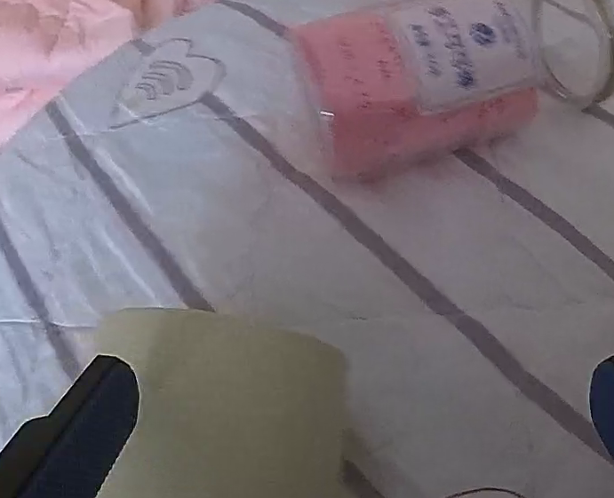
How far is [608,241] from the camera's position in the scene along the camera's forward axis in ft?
0.639

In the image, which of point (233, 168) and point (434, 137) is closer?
point (434, 137)

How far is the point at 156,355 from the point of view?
0.127 metres

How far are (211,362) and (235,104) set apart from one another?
0.168 metres

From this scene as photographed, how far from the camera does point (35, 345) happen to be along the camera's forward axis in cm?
21.0

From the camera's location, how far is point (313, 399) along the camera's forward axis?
132 mm

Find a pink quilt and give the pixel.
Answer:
(35, 9)

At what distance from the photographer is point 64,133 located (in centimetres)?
27.3

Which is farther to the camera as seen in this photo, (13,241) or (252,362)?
(13,241)

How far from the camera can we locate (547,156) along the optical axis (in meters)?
0.220

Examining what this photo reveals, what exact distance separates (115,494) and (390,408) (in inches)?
3.81

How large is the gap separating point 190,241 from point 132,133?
0.078 m

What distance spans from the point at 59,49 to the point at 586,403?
71.1 cm

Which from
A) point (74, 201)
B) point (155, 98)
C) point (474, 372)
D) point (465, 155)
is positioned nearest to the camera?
point (474, 372)

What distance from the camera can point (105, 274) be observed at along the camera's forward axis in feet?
0.731

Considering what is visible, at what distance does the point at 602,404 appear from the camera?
0.097 m

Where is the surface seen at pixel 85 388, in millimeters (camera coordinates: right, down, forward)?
(-43, 27, 97)

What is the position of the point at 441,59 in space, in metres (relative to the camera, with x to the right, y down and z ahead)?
(0.047, -0.067, 0.182)
